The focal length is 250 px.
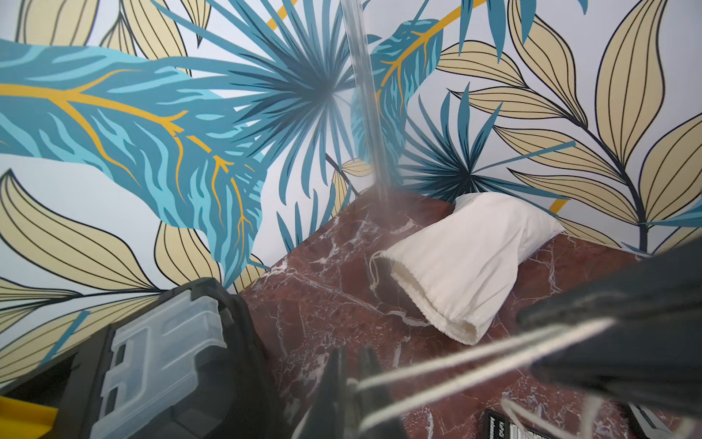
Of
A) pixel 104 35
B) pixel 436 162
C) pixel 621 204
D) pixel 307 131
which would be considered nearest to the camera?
pixel 104 35

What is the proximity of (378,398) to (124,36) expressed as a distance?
0.529 m

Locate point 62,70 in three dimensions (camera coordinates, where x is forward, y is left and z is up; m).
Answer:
(0.320, 0.375, 0.181)

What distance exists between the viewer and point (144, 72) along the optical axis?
1.233 feet

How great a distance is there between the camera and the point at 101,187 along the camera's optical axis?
36.6cm

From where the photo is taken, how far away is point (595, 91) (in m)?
0.377

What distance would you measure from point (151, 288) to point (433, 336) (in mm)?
485

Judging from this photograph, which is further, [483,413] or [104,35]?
[104,35]

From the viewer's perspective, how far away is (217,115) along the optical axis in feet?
1.502

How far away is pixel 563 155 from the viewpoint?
0.452 m

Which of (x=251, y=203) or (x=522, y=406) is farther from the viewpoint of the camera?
(x=251, y=203)

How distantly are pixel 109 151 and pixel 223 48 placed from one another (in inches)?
9.70

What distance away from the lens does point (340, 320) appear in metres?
0.433

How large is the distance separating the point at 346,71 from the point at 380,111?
12.9 centimetres

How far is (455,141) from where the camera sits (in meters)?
0.573

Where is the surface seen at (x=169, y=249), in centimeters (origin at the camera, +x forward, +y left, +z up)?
(44.3, 32.6, -5.2)

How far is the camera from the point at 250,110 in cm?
49.9

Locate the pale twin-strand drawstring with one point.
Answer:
(494,352)
